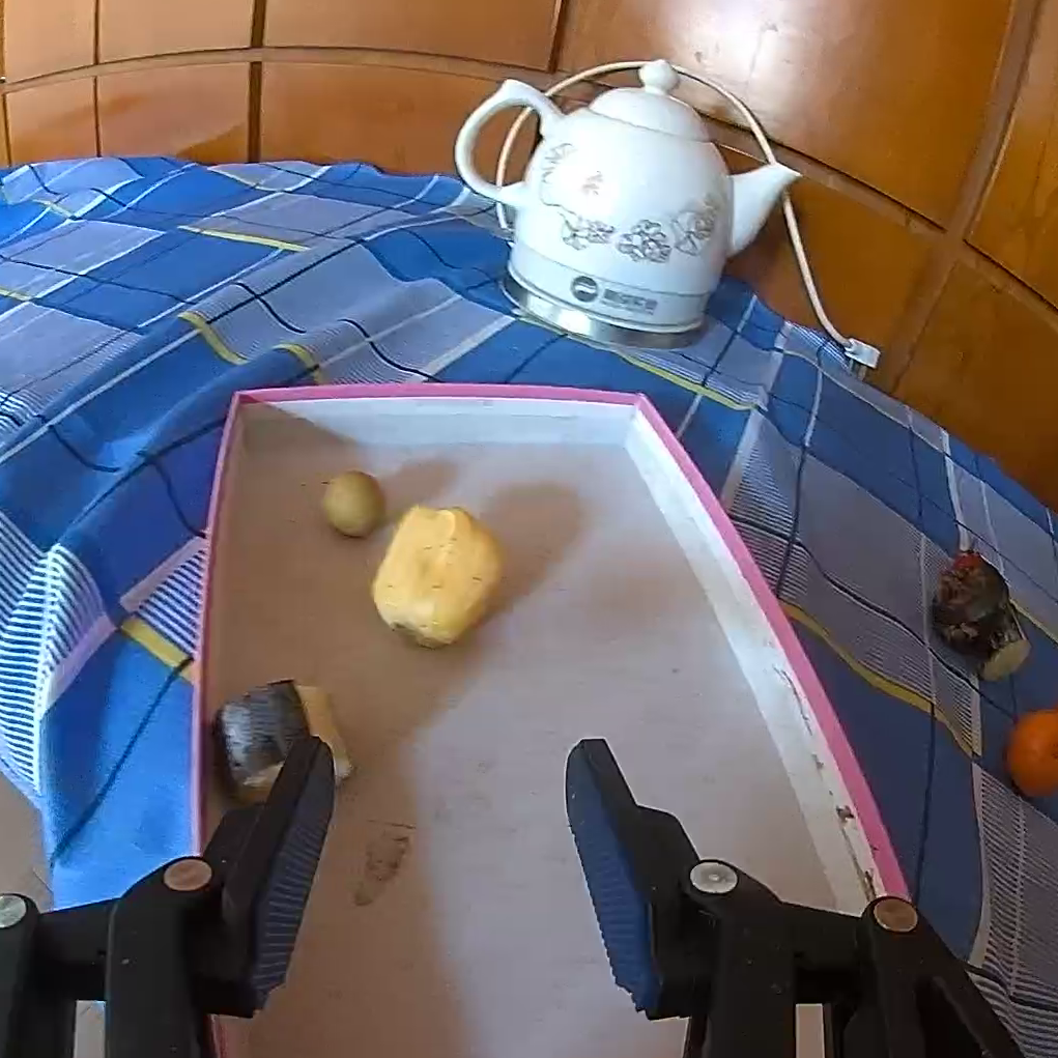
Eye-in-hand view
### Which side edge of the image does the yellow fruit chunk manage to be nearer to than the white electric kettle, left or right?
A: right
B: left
B: left

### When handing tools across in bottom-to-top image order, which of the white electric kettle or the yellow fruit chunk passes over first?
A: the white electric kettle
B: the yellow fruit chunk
B: the yellow fruit chunk

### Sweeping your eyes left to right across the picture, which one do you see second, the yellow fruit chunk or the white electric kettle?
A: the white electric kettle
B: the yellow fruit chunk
A: the white electric kettle

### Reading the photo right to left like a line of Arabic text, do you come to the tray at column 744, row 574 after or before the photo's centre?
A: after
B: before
B: before

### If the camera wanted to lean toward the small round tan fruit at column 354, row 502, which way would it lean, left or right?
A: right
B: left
B: left

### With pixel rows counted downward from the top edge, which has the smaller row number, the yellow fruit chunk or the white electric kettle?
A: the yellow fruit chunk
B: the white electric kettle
B: the white electric kettle

